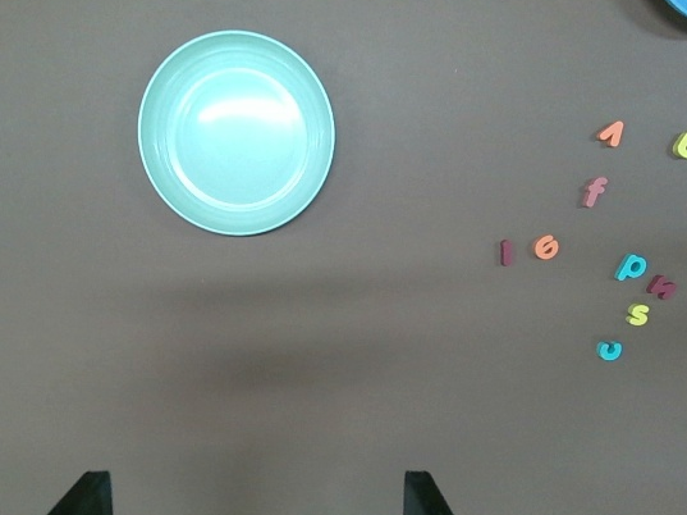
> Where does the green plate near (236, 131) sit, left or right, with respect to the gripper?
left
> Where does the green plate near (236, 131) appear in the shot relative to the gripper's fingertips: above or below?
above
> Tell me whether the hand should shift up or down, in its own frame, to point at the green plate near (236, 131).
up
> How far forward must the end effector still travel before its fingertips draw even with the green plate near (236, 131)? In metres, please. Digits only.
0.369
